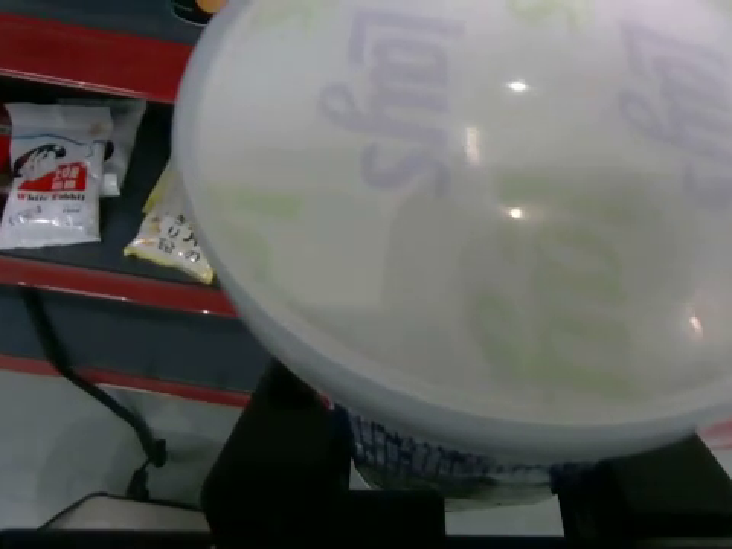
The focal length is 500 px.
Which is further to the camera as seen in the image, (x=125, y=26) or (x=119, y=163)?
(x=119, y=163)

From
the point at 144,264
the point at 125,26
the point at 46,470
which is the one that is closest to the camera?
the point at 125,26

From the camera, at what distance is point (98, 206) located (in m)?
0.739

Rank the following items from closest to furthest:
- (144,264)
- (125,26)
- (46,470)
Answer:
(125,26) → (144,264) → (46,470)

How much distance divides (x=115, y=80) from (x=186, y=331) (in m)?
0.798

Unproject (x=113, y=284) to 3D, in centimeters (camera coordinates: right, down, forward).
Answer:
(-35.1, 1.4, 73.0)

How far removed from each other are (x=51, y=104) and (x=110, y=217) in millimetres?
188

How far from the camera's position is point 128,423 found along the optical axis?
1.087 meters

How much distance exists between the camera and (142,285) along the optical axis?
0.722 m

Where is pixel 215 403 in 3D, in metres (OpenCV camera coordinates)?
(-0.306, 0.266, 1.058)

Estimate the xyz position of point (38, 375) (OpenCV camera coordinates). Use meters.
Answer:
(-0.688, 0.215, 1.116)

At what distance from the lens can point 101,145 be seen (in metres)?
0.747

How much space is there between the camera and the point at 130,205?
75.8 cm

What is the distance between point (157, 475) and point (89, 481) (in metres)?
0.132

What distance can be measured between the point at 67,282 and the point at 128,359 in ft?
1.211

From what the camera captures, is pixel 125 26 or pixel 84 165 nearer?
pixel 125 26

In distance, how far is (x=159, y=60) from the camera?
0.341 meters

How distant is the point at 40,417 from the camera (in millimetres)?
1088

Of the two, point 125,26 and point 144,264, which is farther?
point 144,264

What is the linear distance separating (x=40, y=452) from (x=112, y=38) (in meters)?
1.015

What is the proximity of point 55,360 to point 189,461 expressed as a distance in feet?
1.109

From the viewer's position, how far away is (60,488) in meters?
1.043

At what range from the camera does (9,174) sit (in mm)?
753
